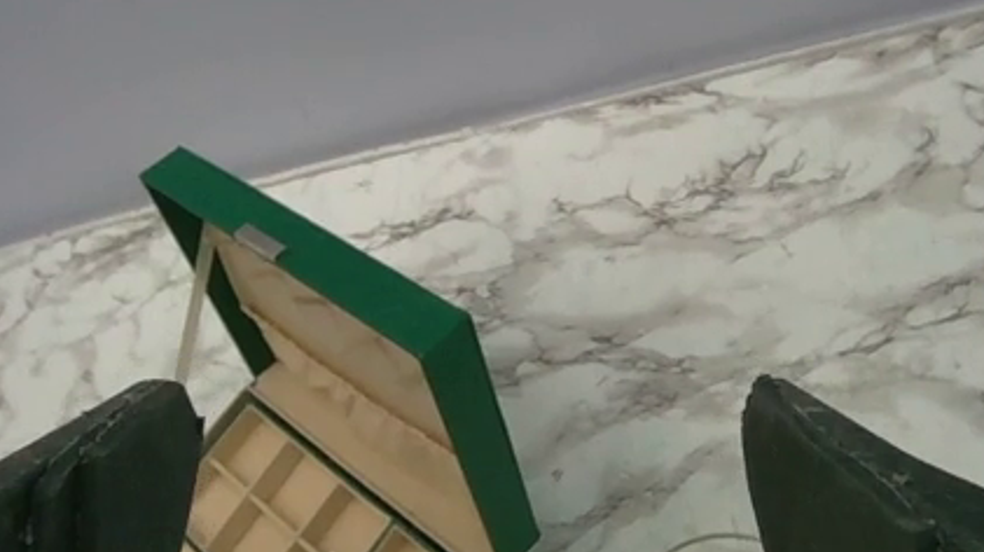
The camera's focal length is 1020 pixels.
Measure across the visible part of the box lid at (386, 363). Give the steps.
Real size ≈ 25.0 cm
Opposite edges: (145, 171), (518, 469)
Size in pixels = √((518 − 145)² + (469 − 171)²) = 477 px
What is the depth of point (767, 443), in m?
0.13
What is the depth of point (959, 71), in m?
0.65
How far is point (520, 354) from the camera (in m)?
0.66
